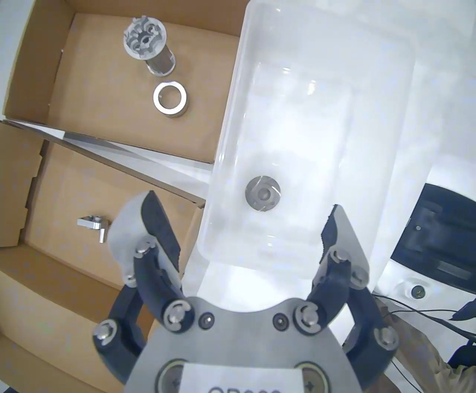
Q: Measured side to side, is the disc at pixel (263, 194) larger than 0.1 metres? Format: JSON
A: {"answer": false}
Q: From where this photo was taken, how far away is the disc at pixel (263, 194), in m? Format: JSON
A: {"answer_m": 0.268}
